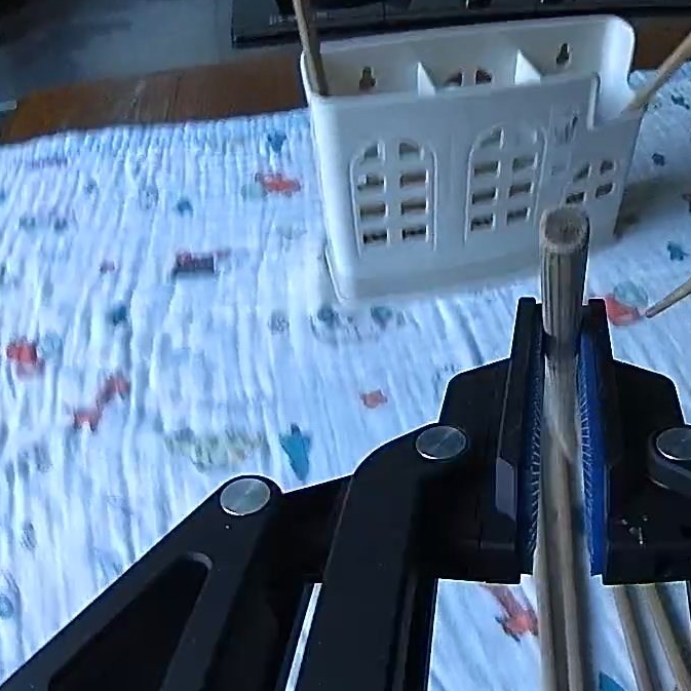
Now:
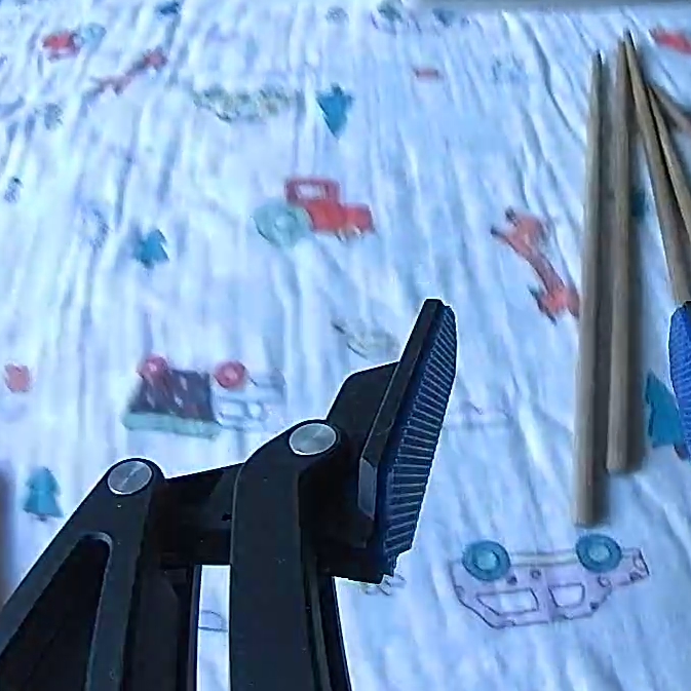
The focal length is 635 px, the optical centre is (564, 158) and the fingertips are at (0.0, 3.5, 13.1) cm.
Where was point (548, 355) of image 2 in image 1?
[517, 669]
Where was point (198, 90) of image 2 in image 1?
[168, 431]
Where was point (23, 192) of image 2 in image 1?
[39, 539]
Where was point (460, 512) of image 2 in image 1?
out of view
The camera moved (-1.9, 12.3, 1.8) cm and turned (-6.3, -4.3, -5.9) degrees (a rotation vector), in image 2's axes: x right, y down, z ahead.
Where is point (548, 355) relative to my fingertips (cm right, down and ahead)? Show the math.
Same point in image 1: (517, 669)
Lens distortion: too large to triangulate
Estimated depth ≈ 20.7 cm
Right of the camera ≈ -0.5 cm
Down from the camera ≈ 6.7 cm
Offset = (right, down, depth) - fingertips = (-0.5, 6.7, 20.7) - (0.0, 3.5, 13.1) = (-0.5, 3.2, 7.6) cm
Between the fingers? no
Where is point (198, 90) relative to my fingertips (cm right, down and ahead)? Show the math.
Same point in image 1: (168, 431)
Lens distortion: too large to triangulate
Estimated depth ≈ 27.0 cm
Right of the camera ≈ -17.7 cm
Down from the camera ≈ -3.3 cm
Offset = (right, down, depth) - fingertips = (-17.7, -3.3, 27.0) - (0.0, 3.5, 13.1) = (-17.7, -6.8, 13.9) cm
Between the fingers? no
